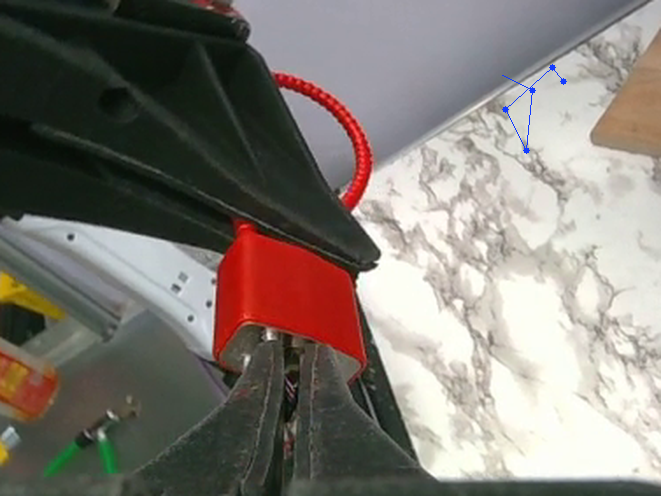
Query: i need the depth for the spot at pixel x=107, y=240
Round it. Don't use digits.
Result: fifty centimetres
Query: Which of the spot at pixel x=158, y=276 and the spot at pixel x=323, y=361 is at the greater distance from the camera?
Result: the spot at pixel x=158, y=276
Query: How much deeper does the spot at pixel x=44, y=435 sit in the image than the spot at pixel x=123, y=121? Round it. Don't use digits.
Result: sixty-eight centimetres
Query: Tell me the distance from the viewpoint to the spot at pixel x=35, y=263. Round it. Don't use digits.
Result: eighty-one centimetres
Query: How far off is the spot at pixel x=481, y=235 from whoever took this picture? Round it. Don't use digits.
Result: sixty-nine centimetres
